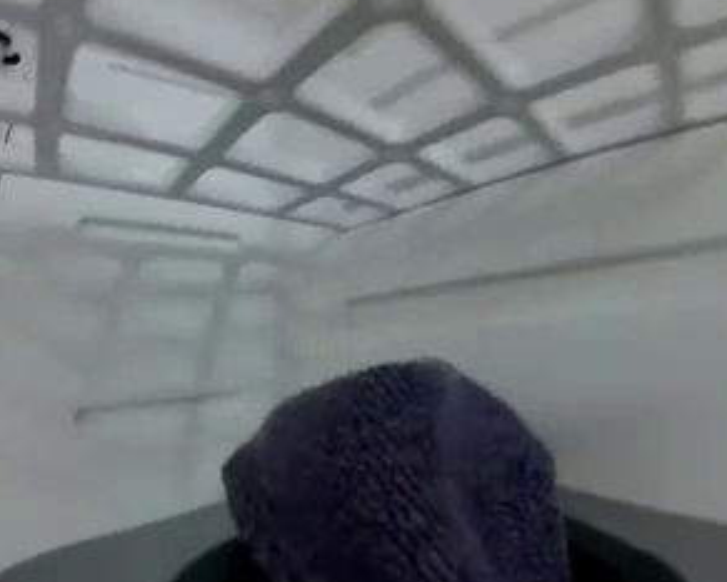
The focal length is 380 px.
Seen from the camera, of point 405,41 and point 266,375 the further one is point 266,375.
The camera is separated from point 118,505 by 98 mm.
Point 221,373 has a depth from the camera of 124 mm.
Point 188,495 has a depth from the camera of 111 mm.
